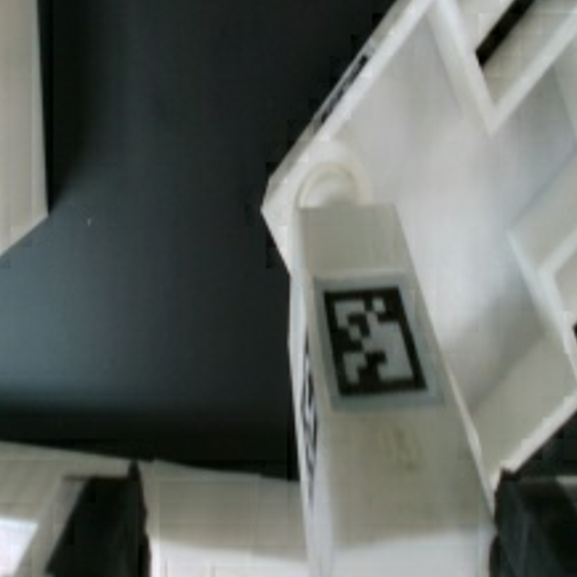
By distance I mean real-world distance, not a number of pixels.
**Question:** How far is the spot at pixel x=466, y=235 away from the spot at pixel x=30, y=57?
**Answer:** 17.5 cm

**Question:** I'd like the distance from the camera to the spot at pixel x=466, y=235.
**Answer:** 16.8 cm

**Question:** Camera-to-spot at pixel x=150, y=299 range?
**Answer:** 18.5 cm

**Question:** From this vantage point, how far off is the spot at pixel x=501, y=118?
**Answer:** 13.4 cm

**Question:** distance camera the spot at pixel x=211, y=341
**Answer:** 18.8 cm

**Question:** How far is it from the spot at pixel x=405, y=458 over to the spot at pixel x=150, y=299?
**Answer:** 13.3 cm

